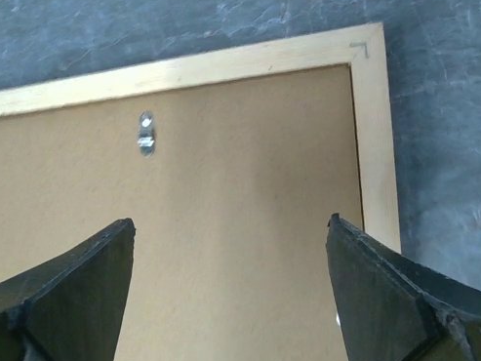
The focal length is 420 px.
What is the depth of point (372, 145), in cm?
19.1
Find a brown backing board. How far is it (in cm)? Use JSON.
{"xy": [2, 188], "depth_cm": 26.9}
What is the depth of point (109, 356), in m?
0.119
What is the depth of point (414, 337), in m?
0.077
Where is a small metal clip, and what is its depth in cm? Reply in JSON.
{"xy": [145, 120], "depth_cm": 23.6}
